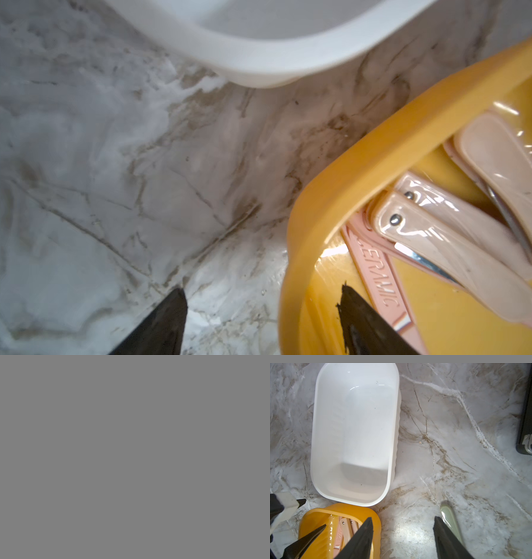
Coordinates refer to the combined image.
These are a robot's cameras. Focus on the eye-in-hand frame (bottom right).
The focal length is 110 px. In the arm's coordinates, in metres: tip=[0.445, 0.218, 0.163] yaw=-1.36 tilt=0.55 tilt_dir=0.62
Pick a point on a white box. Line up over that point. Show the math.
White box: pixel (350, 501)
Where the gripper would land: (420, 488)
Error right in the picture ≈ -0.118 m
Error up in the picture ≈ -0.015 m
Picture right, in the arm's axes = (cos(yaw), sin(yaw)) = (cos(-1.36), sin(-1.36)) = (0.209, -0.978)
Picture up, in the arm's axes = (-sin(yaw), cos(yaw)) = (0.978, 0.209)
Move = error right · picture right + error up · picture up = -0.118 · (0.209, -0.978) + (-0.015) · (0.978, 0.209) = (-0.039, 0.112) m
Goal = tip + move = (0.445, 0.218) + (-0.039, 0.112) = (0.406, 0.330) m
Length of the move = √((-0.039)² + 0.112²) = 0.119 m
Lined up before the move (within 0.02 m)? 0.119 ≥ 0.02, so no
